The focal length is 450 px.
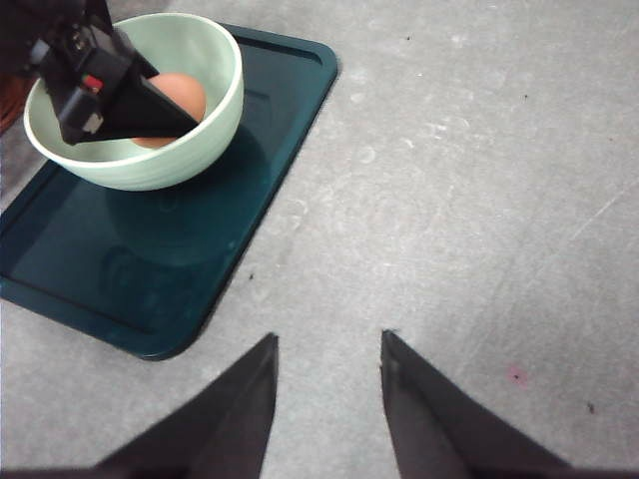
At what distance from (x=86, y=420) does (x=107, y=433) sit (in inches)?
0.56

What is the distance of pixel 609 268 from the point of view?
0.862ft

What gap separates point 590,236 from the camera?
0.899ft

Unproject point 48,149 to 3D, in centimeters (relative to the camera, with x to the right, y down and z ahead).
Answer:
(-15.8, -5.0, 25.7)

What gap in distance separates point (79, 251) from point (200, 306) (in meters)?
0.092

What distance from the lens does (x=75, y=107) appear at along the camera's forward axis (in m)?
0.220

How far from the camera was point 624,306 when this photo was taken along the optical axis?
25.2 cm

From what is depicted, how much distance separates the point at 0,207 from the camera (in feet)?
1.015

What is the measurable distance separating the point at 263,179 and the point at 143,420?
159mm

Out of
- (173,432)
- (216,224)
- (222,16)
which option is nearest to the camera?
(173,432)

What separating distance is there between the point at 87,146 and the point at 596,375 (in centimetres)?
32.6

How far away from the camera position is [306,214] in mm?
293

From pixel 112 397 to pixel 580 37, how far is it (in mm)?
417

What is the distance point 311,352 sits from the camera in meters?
0.249

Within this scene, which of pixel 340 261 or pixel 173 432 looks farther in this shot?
pixel 340 261

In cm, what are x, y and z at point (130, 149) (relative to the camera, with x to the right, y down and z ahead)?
(-13.6, -6.1, 31.2)

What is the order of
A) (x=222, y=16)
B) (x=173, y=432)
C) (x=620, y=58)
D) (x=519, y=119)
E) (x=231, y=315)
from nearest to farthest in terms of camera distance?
(x=173, y=432), (x=231, y=315), (x=519, y=119), (x=620, y=58), (x=222, y=16)

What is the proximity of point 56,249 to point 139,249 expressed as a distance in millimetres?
53

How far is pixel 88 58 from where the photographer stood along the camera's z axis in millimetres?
215

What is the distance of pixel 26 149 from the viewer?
335mm

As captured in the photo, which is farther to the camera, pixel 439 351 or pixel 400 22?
pixel 400 22

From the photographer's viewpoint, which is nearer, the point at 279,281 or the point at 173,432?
the point at 173,432

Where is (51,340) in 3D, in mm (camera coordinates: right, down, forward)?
(-159, 59, 260)
